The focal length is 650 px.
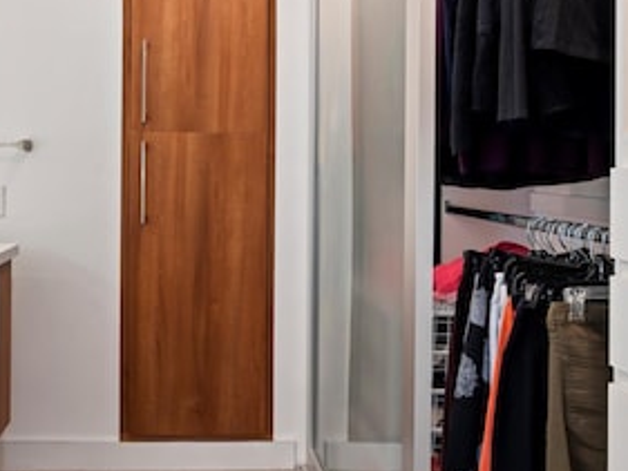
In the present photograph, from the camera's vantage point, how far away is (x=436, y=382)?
1.54 m

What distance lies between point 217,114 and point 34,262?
0.97 meters

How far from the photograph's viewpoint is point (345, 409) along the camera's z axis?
220 centimetres

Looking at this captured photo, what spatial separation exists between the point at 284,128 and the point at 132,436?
1.41m

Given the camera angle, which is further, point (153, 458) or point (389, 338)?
point (153, 458)

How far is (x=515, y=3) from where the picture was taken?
1115mm

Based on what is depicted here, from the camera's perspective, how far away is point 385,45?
168 cm

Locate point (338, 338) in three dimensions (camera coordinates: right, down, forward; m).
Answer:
(0.06, 0.34, 2.30)

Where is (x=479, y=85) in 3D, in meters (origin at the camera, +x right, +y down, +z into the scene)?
(0.28, -0.27, 1.22)

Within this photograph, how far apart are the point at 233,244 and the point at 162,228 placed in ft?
0.99

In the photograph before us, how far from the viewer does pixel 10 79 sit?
2440 millimetres

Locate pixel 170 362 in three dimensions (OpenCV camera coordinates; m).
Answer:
(-0.60, 0.52, 2.66)

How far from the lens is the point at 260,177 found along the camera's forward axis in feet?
8.79

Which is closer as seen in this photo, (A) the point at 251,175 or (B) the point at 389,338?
(B) the point at 389,338

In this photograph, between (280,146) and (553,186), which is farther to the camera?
(280,146)

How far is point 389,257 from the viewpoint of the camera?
1.70 m

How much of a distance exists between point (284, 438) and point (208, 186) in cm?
109

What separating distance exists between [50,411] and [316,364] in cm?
110

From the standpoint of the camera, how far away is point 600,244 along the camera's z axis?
1386mm

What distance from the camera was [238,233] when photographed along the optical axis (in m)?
2.68

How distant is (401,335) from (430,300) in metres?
0.18
